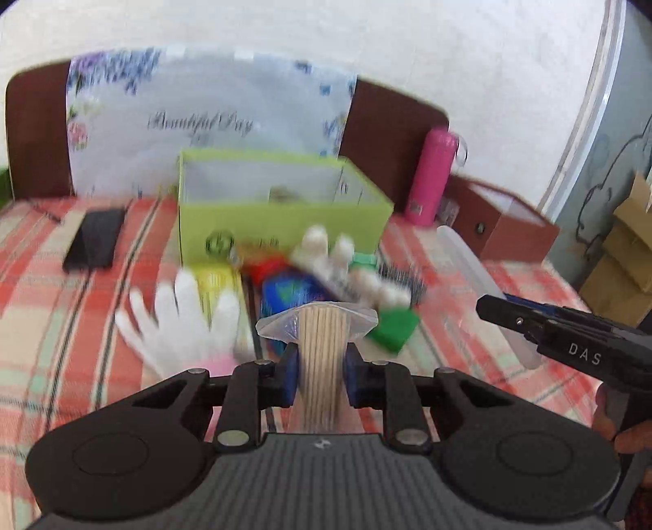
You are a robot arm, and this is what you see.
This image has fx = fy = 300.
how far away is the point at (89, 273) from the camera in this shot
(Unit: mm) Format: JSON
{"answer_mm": 289}
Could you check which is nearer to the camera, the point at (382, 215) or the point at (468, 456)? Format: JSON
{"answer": "point at (468, 456)"}
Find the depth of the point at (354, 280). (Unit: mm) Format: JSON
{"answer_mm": 255}
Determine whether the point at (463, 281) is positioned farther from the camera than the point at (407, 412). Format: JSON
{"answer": true}
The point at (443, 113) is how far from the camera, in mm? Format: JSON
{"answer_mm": 490}
